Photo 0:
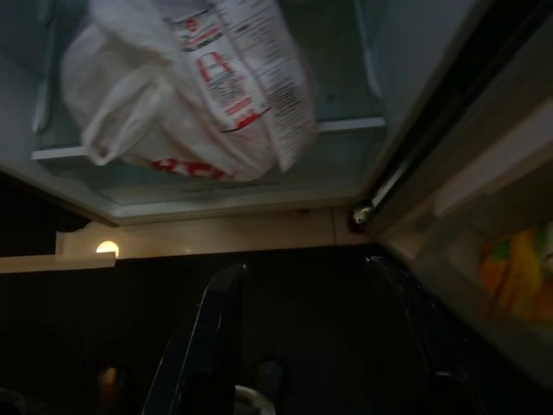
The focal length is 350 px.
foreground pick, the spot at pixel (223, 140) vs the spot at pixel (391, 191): the spot at pixel (223, 140)
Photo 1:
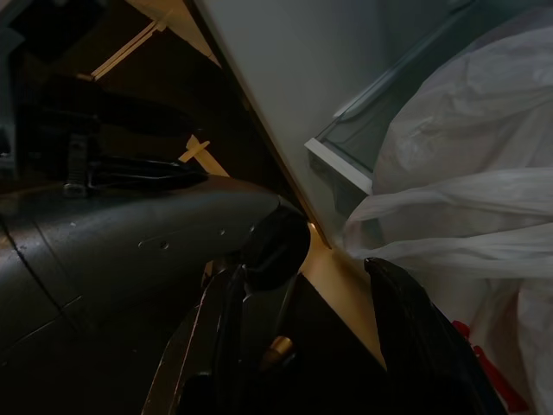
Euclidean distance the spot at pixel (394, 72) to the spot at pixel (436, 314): 34 cm
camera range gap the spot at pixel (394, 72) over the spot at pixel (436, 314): 28 cm
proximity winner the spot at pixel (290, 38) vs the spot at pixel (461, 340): the spot at pixel (461, 340)
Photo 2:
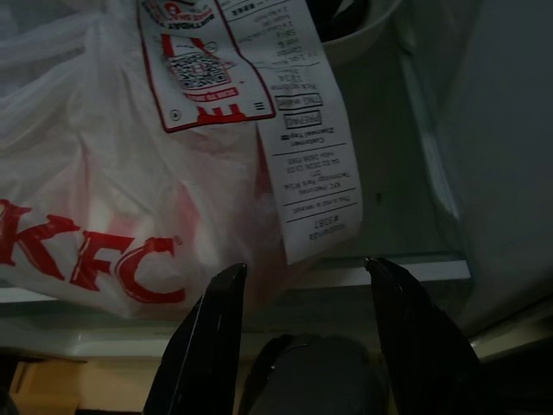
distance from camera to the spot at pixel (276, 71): 19 cm
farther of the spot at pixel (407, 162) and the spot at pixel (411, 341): the spot at pixel (407, 162)
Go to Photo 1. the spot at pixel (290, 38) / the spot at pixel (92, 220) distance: 20 cm
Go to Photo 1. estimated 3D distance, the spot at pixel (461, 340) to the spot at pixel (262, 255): 23 cm
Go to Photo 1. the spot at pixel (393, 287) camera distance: 9 cm
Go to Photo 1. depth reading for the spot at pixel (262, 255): 30 cm
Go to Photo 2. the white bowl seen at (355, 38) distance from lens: 27 cm
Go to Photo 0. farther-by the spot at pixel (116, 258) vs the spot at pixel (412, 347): 65 cm
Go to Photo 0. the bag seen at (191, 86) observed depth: 29 cm
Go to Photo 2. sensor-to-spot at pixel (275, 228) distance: 17 cm
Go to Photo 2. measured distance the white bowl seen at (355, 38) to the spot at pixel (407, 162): 11 cm
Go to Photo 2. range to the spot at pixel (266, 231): 17 cm
